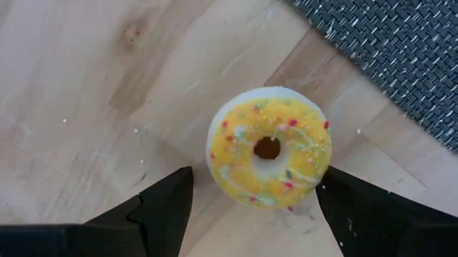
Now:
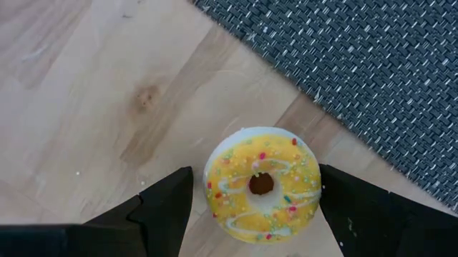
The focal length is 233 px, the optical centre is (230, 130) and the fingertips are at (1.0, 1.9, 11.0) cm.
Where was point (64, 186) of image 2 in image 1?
[51, 135]
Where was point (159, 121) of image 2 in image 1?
[150, 62]
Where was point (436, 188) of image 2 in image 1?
[448, 136]
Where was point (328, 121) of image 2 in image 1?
[339, 61]
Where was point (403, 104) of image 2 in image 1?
[427, 41]
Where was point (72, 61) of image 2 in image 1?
out of view
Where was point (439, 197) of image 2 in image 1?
[450, 146]
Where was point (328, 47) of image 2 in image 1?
out of view
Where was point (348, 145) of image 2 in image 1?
[359, 89]
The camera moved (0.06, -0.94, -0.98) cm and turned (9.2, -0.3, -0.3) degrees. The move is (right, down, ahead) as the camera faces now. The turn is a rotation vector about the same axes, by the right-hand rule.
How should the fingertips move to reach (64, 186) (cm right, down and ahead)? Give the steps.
In image 1: (51, 135)
Lens distortion: small
Corrected for the turn = (51, 135) rotated by (-9.2, 0.3, 0.3) degrees = (50, 172)
Parallax in x = 50 − 64 = -14 px
Pixels from centre = 50 − 230 = -180 px
Depth = (focal length × move right − pixels from centre × move ahead) / parallax = (233 × 0.06 − (-180) × (-0.98)) / (-14) = (13.98 − 176.4) / (-14) = -162.42 / (-14) = 11.6 cm
Right of the camera = (x − centre x) × depth / focal length = (64 − 230) × 11.6 / 233 = -8.3 cm
Down from the camera = (y − centre y) × depth / focal length = (186 − 130) × 11.6 / 233 = 2.8 cm
Offset = (right, down, depth) − fingertips = (-8.3, 2.8, 11.6) − (1.0, 1.9, 11.0) = (-9.3, 0.9, 0.6) cm
Between the fingers? no
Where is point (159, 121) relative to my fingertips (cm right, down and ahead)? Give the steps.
In image 1: (150, 62)
Lens distortion: small
Corrected for the turn = (150, 62) rotated by (-9.2, 0.3, 0.3) degrees = (154, 101)
Parallax in y = 101 − 121 = -20 px
Pixels from centre = 101 − 130 = -29 px
Depth = (focal length × move down − pixels from centre × move ahead) / parallax = (233 × (-0.94) − (-29) × (-0.98)) / (-20) = (-219.02 − 28.42) / (-20) = -247.44 / (-20) = 12.4 cm
Right of the camera = (x − centre x) × depth / focal length = (159 − 230) × 12.4 / 233 = -3.8 cm
Down from the camera = (y − centre y) × depth / focal length = (121 − 130) × 12.4 / 233 = -0.5 cm
Offset = (right, down, depth) − fingertips = (-3.8, -0.5, 12.4) − (1.0, 1.9, 11.0) = (-4.8, -2.4, 1.4) cm
Between the fingers? no
